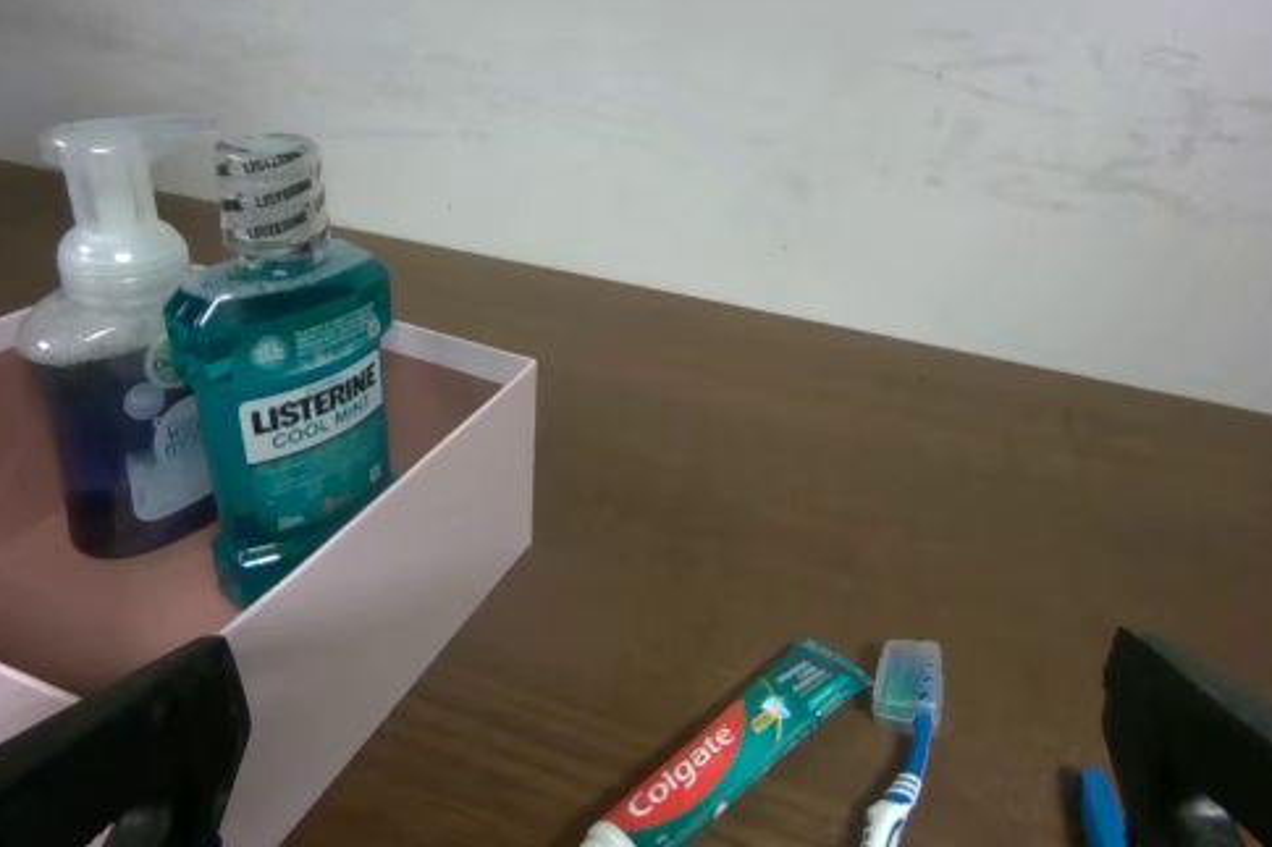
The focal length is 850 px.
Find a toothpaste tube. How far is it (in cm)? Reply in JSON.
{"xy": [814, 677], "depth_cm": 31.1}
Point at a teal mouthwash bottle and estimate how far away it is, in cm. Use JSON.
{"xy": [279, 321], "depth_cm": 27.6}
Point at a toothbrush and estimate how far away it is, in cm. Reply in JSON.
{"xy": [908, 688], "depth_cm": 31.0}
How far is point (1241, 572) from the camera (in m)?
0.414
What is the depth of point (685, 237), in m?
0.632
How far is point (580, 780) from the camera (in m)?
0.279
